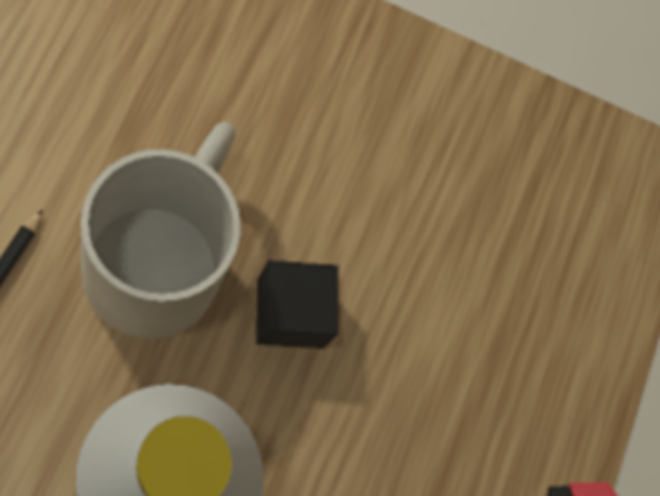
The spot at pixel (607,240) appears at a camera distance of 60.2 centimetres.
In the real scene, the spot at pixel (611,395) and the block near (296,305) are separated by 18.2 centimetres, point to point.
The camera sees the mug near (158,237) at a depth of 54.1 centimetres.
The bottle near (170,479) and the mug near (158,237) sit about 22.8 centimetres from each other.
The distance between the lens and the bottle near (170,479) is 33.0 centimetres.
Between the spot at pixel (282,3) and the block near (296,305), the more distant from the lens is the spot at pixel (282,3).
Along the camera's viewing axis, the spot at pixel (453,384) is 55.8 centimetres out.
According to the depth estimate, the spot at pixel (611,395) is 57.5 centimetres from the camera.
